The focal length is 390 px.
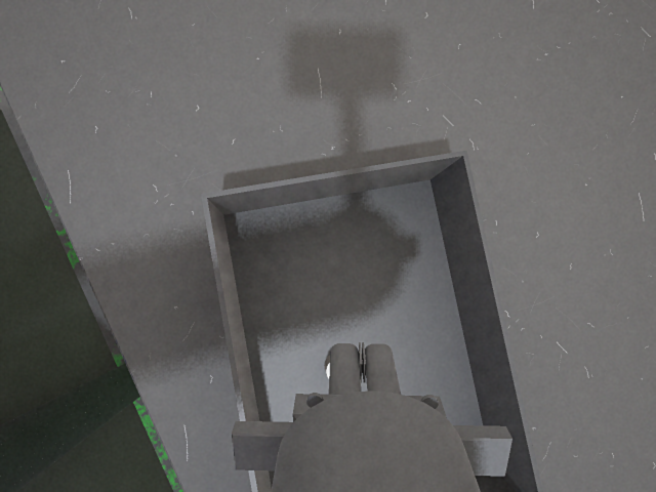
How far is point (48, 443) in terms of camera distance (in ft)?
1.860

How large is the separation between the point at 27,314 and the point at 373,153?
0.783 meters

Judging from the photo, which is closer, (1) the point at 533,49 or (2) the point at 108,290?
(2) the point at 108,290

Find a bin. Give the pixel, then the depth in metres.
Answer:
[368,287], 0.325 metres

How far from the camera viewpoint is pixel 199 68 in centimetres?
33.1

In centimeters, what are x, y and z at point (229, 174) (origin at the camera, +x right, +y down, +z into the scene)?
(-8.1, -5.9, 32.5)

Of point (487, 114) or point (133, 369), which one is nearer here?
point (133, 369)

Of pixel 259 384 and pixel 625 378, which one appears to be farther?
pixel 625 378

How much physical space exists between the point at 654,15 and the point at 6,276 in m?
1.042

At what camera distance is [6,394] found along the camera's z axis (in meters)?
0.632

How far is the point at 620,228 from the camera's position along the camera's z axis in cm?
35.5

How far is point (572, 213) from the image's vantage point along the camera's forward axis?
352 millimetres

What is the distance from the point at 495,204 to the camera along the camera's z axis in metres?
0.346

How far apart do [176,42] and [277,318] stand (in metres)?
0.244

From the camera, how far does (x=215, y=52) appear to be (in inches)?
13.13

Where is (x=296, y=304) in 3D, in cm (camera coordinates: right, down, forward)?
(-2.5, 4.7, 31.8)

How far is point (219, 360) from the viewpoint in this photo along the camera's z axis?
0.311 m

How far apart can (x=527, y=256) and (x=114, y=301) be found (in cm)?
34.4
